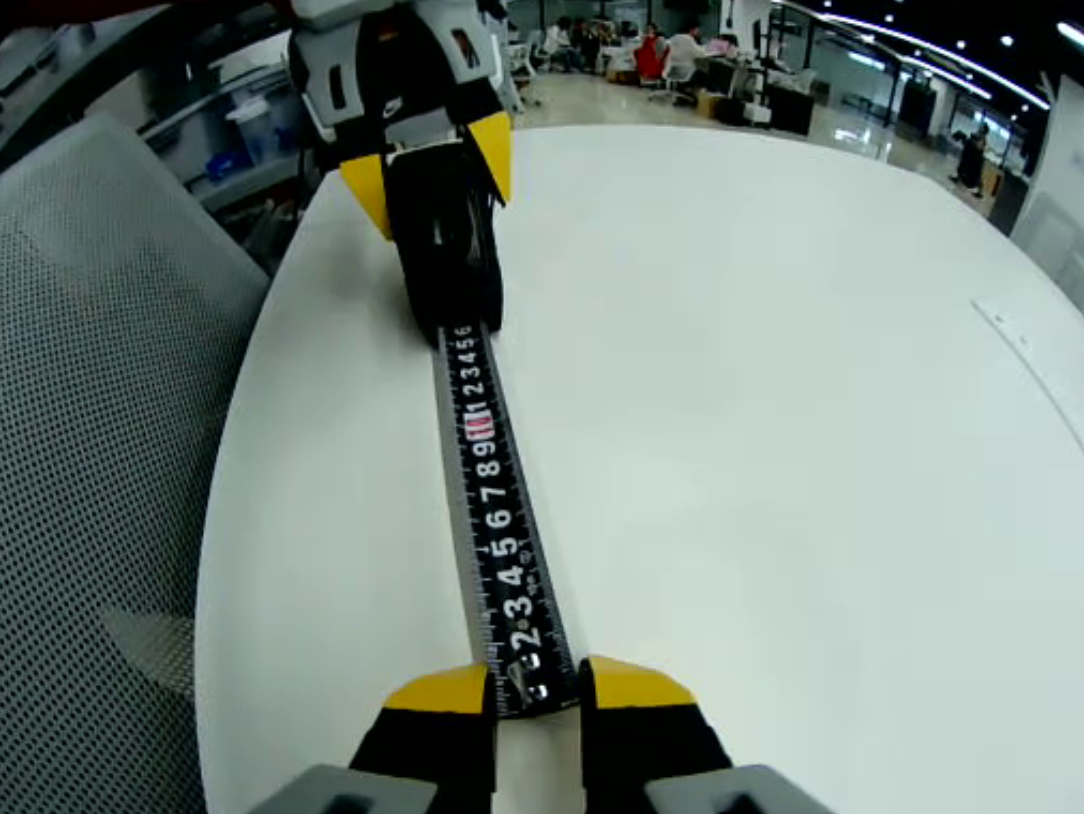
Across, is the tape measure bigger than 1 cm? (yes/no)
Yes
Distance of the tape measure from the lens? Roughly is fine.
Around 12 cm
